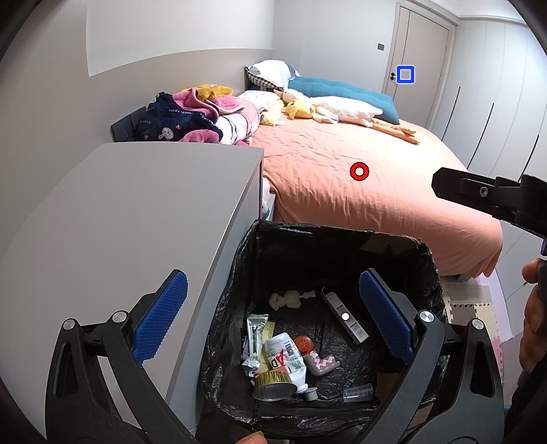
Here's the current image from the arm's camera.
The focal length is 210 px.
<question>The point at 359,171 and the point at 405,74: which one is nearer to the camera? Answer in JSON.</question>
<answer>{"answer": "point at 359,171"}</answer>
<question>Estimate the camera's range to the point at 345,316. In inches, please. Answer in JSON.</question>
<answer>{"answer_in": 17.1}</answer>
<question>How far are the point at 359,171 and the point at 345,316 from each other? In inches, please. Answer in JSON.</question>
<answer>{"answer_in": 27.9}</answer>
